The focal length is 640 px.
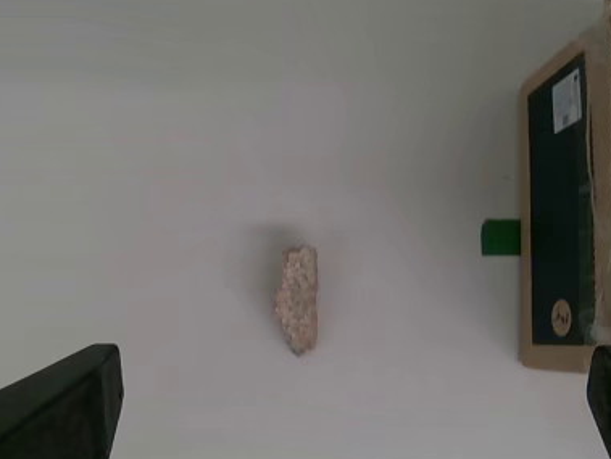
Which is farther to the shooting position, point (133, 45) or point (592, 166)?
point (133, 45)

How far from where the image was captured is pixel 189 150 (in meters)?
0.43

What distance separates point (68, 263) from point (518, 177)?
0.31 metres

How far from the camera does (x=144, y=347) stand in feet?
1.31

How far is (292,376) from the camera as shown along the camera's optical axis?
0.41 m

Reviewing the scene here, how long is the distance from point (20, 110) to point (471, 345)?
34.0 cm

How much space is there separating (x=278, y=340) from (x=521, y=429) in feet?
0.57

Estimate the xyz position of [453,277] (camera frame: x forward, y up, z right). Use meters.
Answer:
(0.435, -0.034, 0.101)

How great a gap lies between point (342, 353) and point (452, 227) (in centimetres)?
11.6

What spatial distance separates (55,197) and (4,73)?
3.63 inches

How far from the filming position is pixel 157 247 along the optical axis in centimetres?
41.4

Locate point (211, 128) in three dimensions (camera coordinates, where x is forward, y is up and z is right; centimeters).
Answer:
(43.6, 6.8, -6.4)

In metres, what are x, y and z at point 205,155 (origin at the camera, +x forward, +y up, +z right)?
(0.431, 0.049, -0.068)

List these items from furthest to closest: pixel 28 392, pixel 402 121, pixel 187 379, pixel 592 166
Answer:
pixel 402 121, pixel 187 379, pixel 592 166, pixel 28 392

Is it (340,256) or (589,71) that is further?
(340,256)

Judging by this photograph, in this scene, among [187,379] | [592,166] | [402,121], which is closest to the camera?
[592,166]

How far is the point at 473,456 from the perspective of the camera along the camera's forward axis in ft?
1.35

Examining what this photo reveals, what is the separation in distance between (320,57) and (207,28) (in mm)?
81

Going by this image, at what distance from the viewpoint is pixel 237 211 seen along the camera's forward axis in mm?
426

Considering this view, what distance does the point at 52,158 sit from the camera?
41.7 cm

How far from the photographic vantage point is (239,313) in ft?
1.35

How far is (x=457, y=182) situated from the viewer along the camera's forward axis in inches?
17.68

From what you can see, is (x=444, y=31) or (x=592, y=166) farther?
(x=444, y=31)
